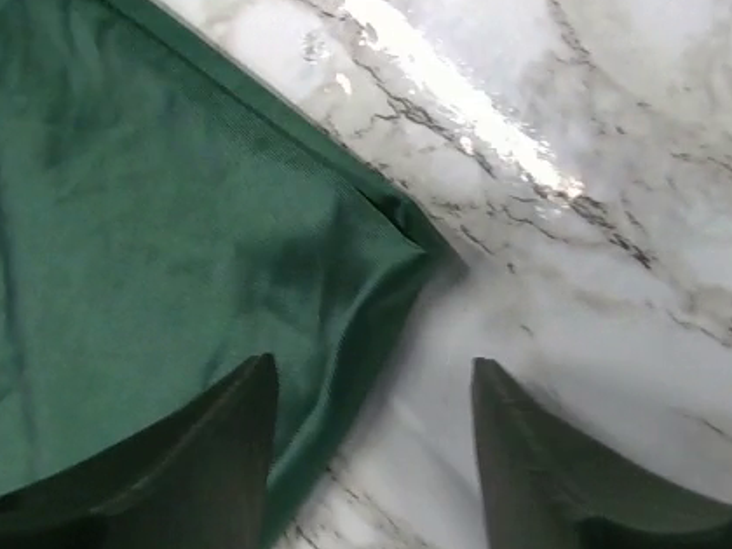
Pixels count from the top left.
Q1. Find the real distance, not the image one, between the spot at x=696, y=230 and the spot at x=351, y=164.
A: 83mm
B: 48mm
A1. A: 83mm

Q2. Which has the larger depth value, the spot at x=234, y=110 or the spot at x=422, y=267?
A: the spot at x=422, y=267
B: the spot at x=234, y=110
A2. B: the spot at x=234, y=110

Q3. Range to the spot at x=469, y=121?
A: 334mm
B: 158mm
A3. B: 158mm

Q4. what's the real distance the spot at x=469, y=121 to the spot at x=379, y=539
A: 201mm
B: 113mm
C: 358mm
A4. B: 113mm

